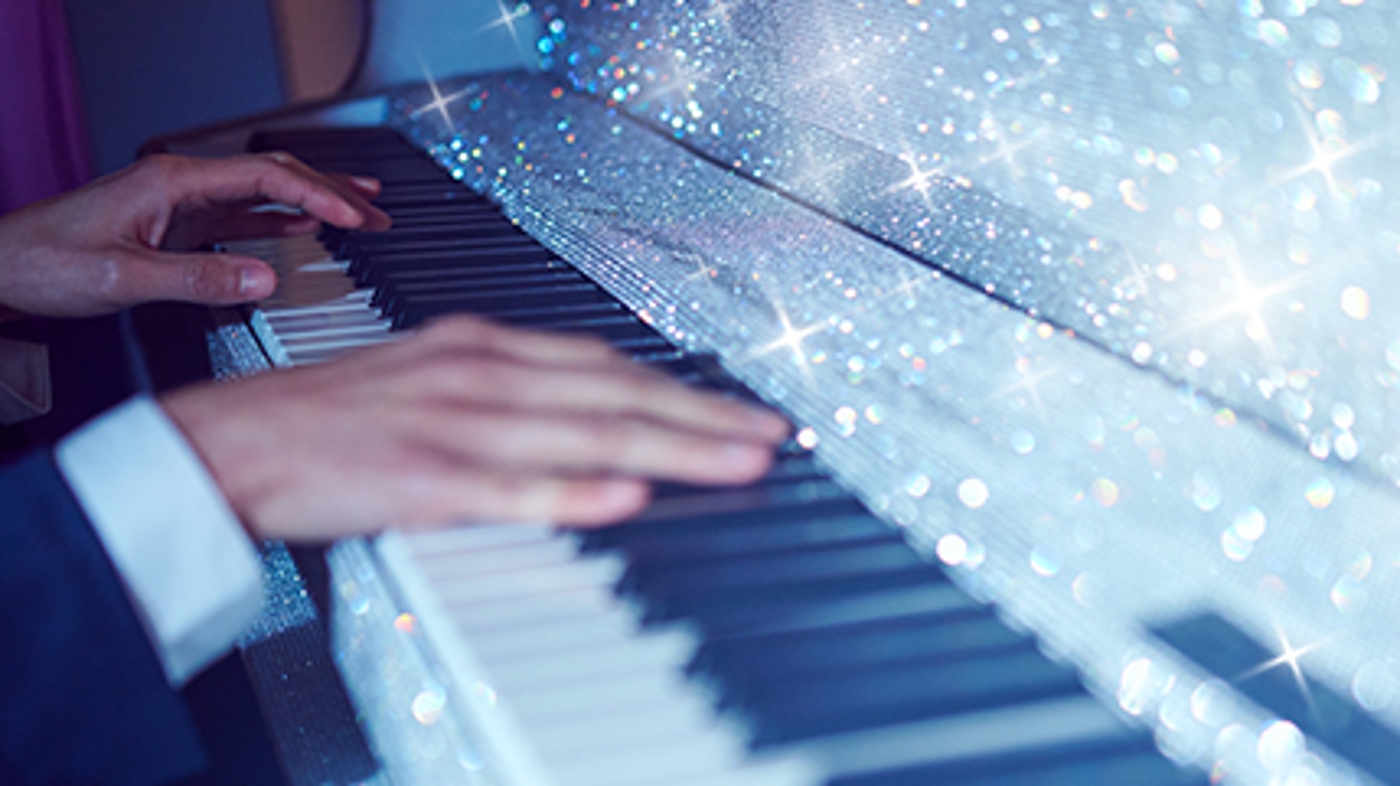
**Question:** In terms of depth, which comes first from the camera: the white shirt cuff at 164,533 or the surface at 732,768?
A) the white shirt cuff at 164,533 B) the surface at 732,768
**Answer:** B

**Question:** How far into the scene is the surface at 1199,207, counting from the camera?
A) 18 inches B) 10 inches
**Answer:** A

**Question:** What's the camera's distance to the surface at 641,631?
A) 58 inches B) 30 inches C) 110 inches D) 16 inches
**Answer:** D

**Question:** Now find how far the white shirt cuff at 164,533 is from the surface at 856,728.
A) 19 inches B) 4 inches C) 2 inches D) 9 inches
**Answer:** D

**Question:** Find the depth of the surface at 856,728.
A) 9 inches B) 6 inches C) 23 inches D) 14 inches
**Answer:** D

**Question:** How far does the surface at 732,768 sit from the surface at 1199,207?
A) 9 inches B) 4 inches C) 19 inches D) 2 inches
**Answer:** A

